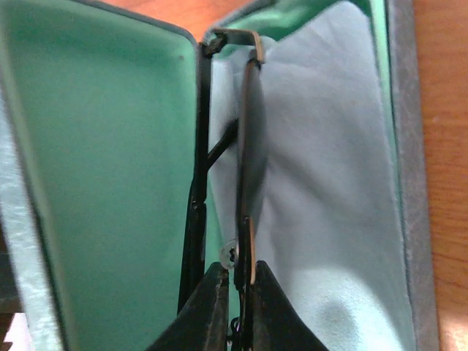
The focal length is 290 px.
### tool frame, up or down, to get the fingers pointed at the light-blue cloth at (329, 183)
The gripper should go up.

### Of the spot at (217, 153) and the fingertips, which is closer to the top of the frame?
The spot at (217, 153) is closer to the top edge than the fingertips.

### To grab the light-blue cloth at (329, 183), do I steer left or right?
For the light-blue cloth at (329, 183), it's right.

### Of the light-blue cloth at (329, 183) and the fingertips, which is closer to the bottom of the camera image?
The fingertips are nearer the bottom of the camera image than the light-blue cloth at (329, 183).

